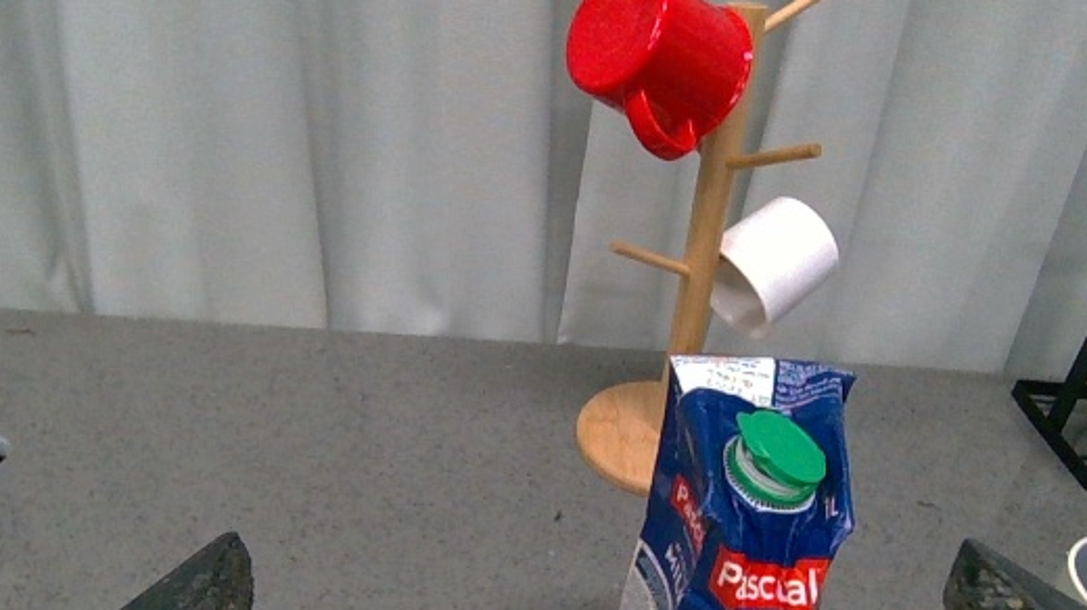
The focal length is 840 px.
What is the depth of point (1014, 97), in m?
0.59
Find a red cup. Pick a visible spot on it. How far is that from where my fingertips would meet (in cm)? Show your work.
Where the fingertips would meet: at (599, 566), depth ≈ 10.2 cm
Red cup: at (663, 55), depth ≈ 39.4 cm
Ahead = object depth - fingertip depth = 39.4 - 10.2 = 29.2 cm
Right of the fingertips ≈ 6.0 cm
Down from the fingertips ≈ -18.9 cm
Distance = √(ahead² + right² + down²) = √(29.2² + 6.0² + (-18.9)²) = 35.3 cm
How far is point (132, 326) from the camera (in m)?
0.70
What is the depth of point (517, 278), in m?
0.68
